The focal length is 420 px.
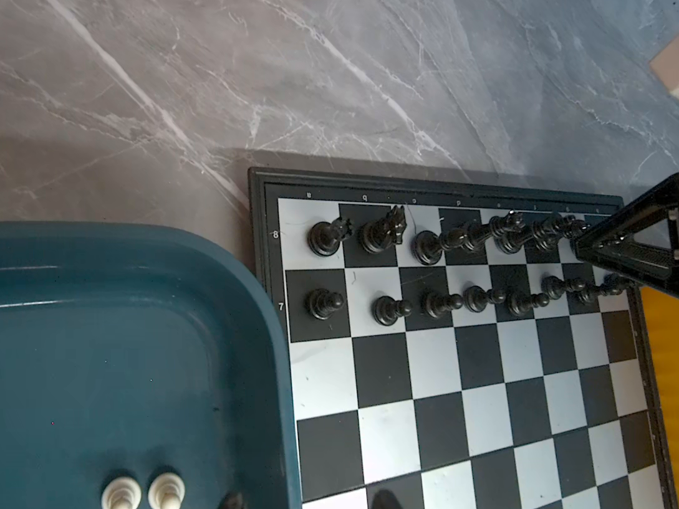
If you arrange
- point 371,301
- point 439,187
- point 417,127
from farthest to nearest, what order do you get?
1. point 417,127
2. point 439,187
3. point 371,301

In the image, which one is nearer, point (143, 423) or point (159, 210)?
point (143, 423)

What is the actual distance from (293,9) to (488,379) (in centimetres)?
25.2

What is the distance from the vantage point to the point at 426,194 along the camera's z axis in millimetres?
272

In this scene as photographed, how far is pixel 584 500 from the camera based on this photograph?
28.4 centimetres

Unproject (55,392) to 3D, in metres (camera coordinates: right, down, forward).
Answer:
(-0.125, 0.057, 0.173)

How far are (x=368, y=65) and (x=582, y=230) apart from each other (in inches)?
7.78

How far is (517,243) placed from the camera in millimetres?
280

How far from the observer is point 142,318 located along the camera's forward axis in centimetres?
19.4

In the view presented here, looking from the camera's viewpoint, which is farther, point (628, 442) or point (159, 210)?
point (628, 442)

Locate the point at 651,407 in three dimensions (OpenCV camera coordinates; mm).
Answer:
(238, 111, 336)

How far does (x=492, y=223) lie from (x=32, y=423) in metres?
0.251

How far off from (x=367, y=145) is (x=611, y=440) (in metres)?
0.261

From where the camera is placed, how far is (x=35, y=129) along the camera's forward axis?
194 millimetres

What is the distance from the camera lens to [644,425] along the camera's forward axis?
327mm

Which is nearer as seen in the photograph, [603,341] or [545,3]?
[603,341]

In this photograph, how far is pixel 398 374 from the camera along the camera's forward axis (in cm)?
23.6

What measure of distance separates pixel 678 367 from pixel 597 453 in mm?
94

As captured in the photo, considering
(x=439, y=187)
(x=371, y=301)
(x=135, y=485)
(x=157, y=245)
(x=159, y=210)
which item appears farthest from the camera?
(x=439, y=187)

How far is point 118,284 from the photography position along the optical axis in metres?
0.185

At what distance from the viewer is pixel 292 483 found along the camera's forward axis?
152 mm

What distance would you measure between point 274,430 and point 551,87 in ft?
1.205

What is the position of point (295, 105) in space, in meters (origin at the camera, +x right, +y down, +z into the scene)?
(-0.028, -0.086, 0.263)
